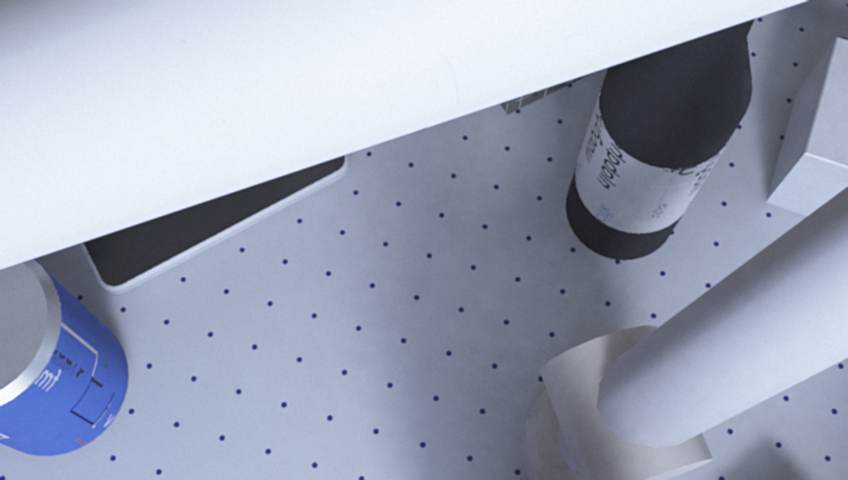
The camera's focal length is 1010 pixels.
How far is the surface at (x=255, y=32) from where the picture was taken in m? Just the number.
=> 0.122
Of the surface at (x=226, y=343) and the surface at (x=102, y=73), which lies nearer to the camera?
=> surface at (x=102, y=73)
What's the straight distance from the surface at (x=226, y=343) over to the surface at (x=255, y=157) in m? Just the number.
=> 0.400
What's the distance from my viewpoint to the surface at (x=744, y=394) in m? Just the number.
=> 0.326
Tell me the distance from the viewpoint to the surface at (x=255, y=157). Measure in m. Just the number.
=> 0.135
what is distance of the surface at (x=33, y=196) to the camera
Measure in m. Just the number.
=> 0.137
